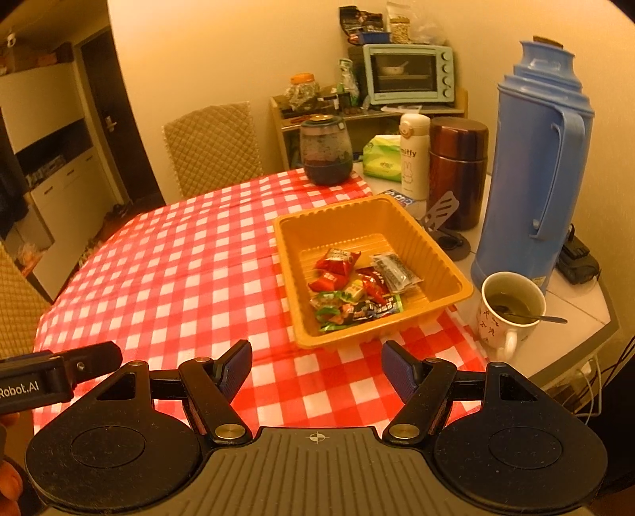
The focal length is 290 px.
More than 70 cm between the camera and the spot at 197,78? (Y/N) Y
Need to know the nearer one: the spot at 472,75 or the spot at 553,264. Looks like the spot at 553,264.
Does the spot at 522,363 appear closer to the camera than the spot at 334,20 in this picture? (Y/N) Y
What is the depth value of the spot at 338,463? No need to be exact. I'd estimate 5 cm.
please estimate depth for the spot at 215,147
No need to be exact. 123 cm from the camera.
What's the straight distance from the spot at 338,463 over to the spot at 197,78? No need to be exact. I'd say 163 cm.
